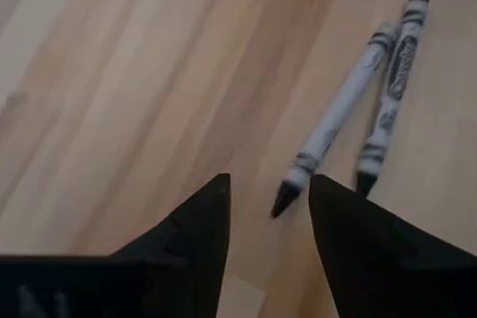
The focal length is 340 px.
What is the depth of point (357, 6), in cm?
15.0
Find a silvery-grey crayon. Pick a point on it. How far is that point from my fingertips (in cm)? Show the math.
Where the fingertips would meet: pixel (273, 192), depth ≈ 11.0 cm
Silvery-grey crayon: pixel (382, 41), depth ≈ 13.9 cm
Ahead = object depth − fingertip depth = 13.9 − 11.0 = 2.9 cm
Right of the fingertips ≈ 4.8 cm
Down from the fingertips ≈ -5.7 cm
Straight-line distance = √(ahead² + right² + down²) = √(2.9² + 4.8² + (-5.7)²) = 8.0 cm
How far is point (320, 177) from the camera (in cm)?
10.3
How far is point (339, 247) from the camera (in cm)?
8.2
